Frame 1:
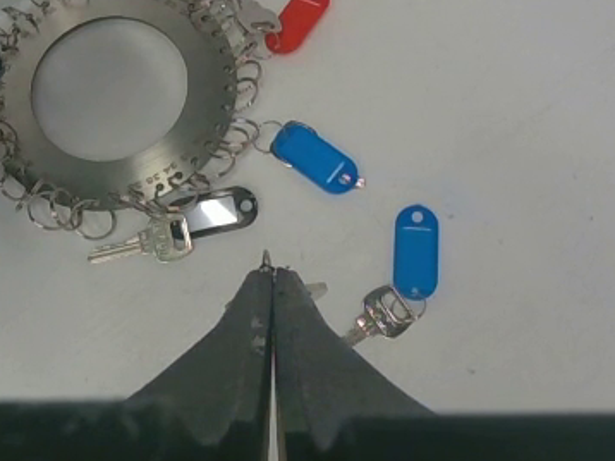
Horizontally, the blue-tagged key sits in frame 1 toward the right.
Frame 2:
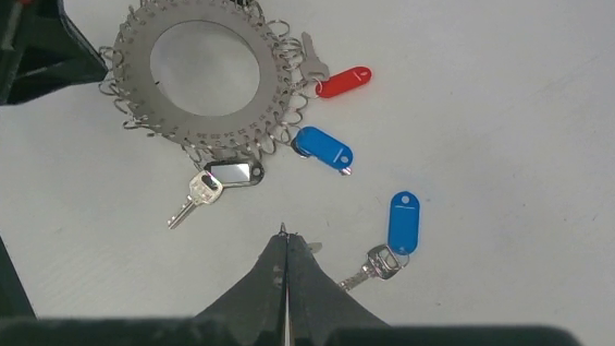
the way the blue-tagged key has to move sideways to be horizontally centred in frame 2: left.
